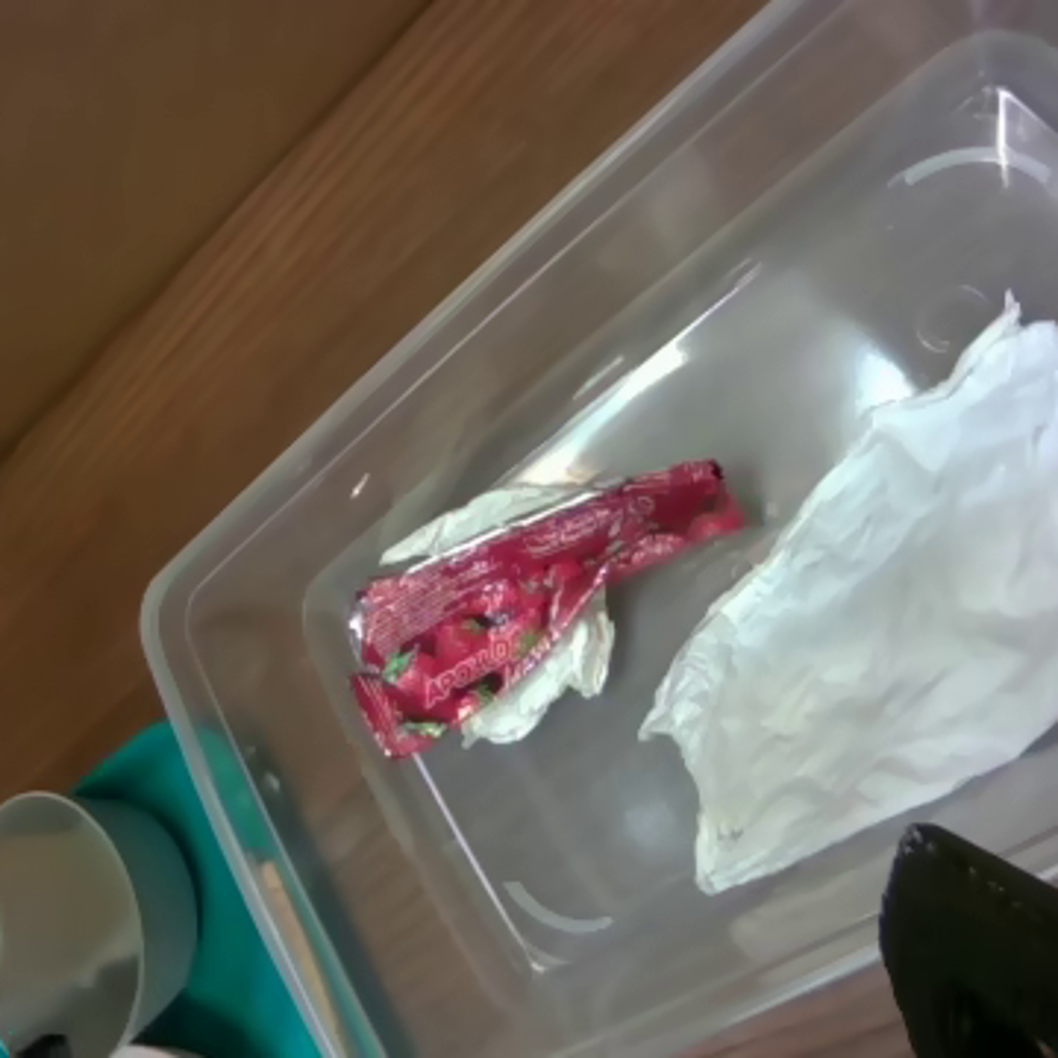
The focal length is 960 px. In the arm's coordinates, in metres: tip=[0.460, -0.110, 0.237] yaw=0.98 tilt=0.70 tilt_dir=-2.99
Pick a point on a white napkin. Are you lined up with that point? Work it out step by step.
White napkin: pixel (962, 589)
Going straight down, the gripper lands at: (793, 686)
Error right in the image ≈ 0.045 m
Error up in the image ≈ 0.029 m
Image right, in the arm's axes = (cos(yaw), sin(yaw)) = (cos(0.98), sin(0.98)) = (0.557, 0.830)
Image up, in the arm's axes = (-sin(yaw), cos(yaw)) = (-0.830, 0.557)
Move = error right × image right + error up × image up = 0.045 × (0.557, 0.830) + 0.029 × (-0.830, 0.557) = (0.001, 0.054) m
Goal = tip + move = (0.460, -0.110) + (0.001, 0.054) = (0.461, -0.056) m
Length of the move = √(0.001² + 0.054²) = 0.054 m
Lined up (within 0.02 m)? 0.054 ≥ 0.02, so no
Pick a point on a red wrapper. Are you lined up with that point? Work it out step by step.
Red wrapper: pixel (536, 589)
Going straight down, the gripper lands at: (793, 686)
Error right in the image ≈ -0.075 m
Error up in the image ≈ 0.029 m
Image right, in the arm's axes = (cos(yaw), sin(yaw)) = (cos(0.98), sin(0.98)) = (0.557, 0.830)
Image up, in the arm's axes = (-sin(yaw), cos(yaw)) = (-0.830, 0.557)
Move = error right × image right + error up × image up = -0.075 × (0.557, 0.830) + 0.029 × (-0.830, 0.557) = (-0.066, -0.046) m
Goal = tip + move = (0.460, -0.110) + (-0.066, -0.046) = (0.394, -0.156) m
Length of the move = √((-0.066)² + (-0.046)²) = 0.080 m
Lined up (within 0.02 m)? 0.080 ≥ 0.02, so no
